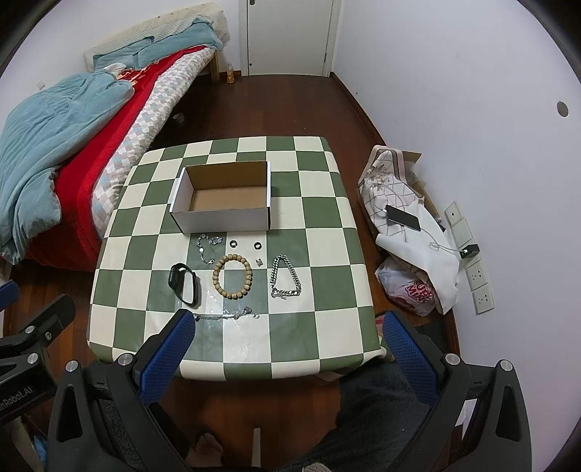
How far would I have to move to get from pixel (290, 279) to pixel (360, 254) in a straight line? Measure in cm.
14.0 centimeters

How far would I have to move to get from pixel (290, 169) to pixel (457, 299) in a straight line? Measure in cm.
77.9 centimeters

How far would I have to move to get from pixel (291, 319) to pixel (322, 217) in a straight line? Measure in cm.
20.6 centimeters

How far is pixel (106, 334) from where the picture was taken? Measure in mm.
Its depth is about 290 millimeters.

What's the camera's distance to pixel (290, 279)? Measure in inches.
The camera is 14.6 inches from pixel (290, 279).

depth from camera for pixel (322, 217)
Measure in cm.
Pixel (322, 217) sits about 43.5 centimeters away.

